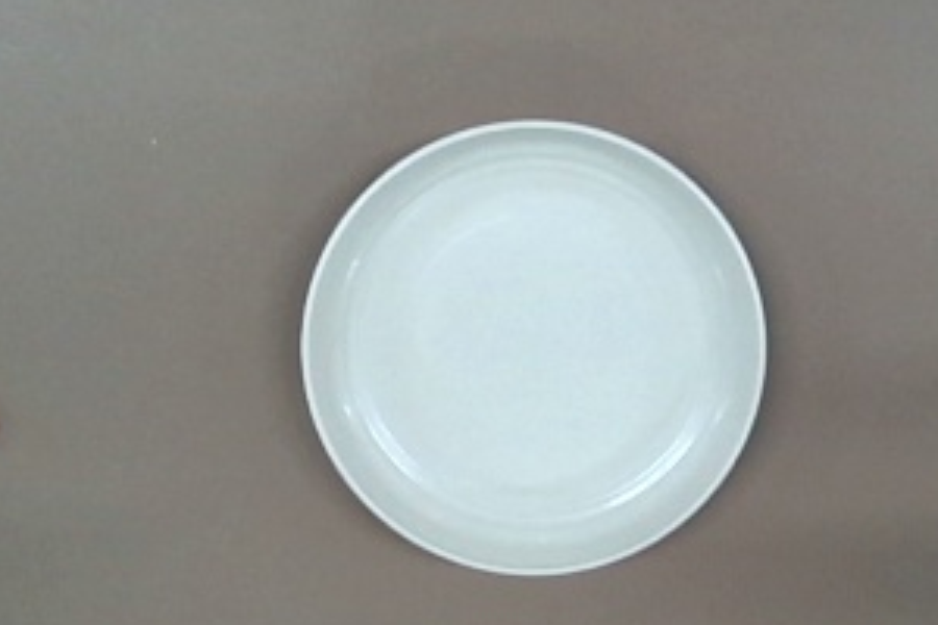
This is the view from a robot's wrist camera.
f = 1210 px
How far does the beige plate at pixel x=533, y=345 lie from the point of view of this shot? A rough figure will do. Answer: It's roughly 54 cm from the lens.
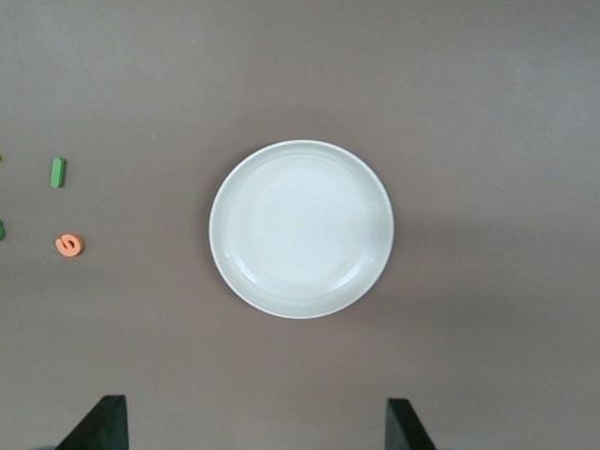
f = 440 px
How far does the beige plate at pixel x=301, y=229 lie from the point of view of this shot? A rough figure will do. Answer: It's roughly 50 cm from the lens.
